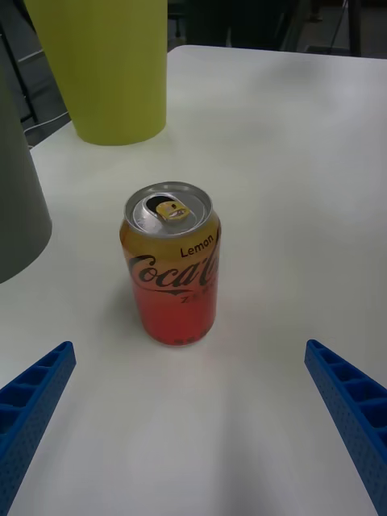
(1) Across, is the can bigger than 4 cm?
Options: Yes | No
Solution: Yes
